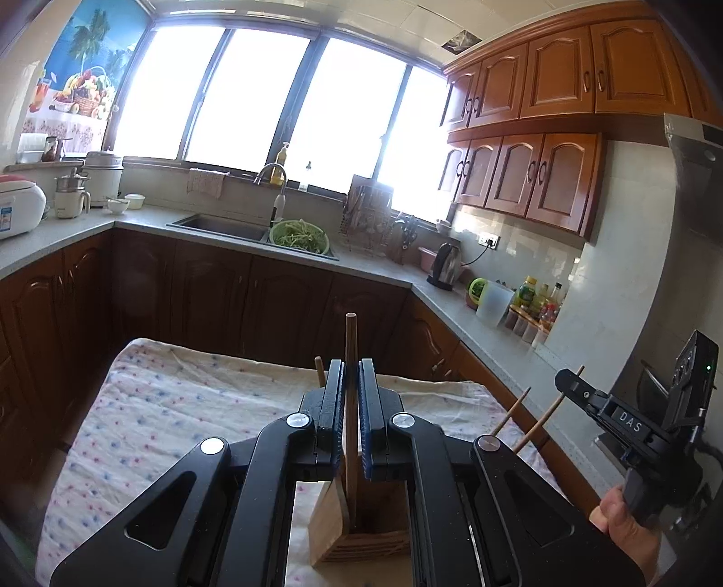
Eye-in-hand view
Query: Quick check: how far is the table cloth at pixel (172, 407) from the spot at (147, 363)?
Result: Around 11 cm.
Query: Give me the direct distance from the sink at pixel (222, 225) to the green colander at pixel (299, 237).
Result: It's about 44 cm.
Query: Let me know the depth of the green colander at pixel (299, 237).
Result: 135 cm.
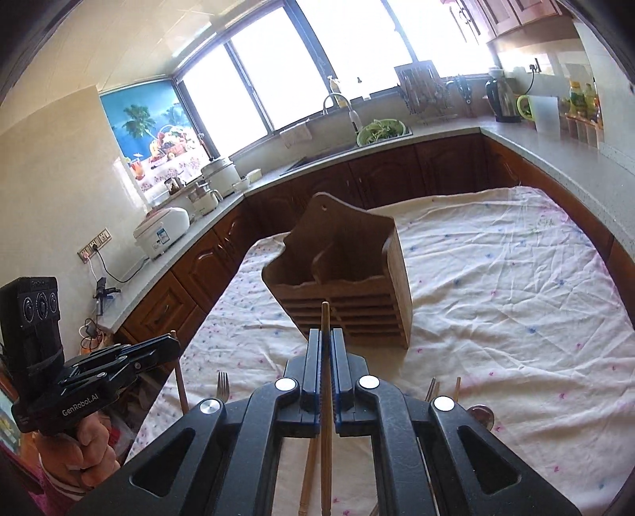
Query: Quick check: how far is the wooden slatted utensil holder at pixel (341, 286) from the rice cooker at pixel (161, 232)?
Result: Around 126 cm.
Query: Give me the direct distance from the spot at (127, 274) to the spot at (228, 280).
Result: It's about 70 cm.
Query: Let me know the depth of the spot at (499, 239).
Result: 34 cm.
